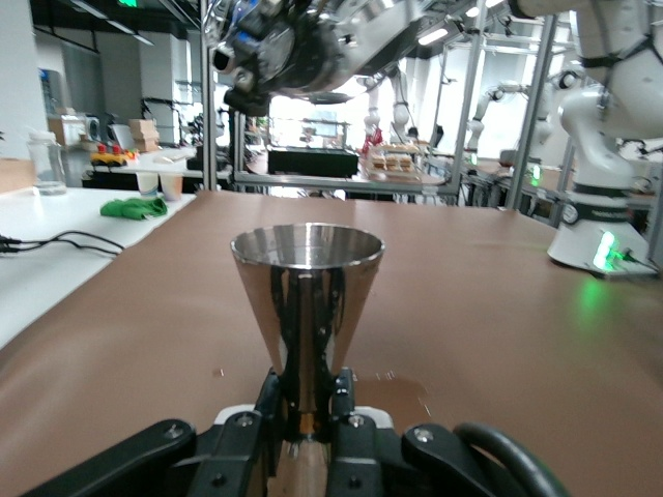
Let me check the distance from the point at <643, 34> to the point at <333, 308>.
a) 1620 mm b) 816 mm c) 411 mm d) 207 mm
b)
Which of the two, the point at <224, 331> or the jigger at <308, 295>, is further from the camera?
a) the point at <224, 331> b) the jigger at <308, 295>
a)
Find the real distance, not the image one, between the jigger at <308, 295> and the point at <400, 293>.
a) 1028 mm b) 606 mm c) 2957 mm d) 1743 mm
b)
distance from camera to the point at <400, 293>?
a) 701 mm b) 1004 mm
a)
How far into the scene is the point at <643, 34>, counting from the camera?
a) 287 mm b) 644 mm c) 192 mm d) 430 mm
b)
